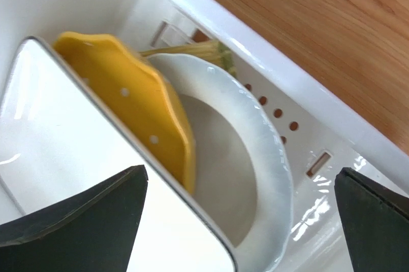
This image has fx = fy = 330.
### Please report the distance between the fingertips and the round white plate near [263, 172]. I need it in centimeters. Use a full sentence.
The separation between the fingertips and the round white plate near [263, 172] measures 9.2 centimeters.

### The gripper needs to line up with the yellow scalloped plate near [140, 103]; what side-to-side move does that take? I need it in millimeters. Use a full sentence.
Taken left-right from the claw, the yellow scalloped plate near [140, 103] is located 78 millimeters to the left.

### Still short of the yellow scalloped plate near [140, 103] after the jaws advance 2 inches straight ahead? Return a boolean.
true

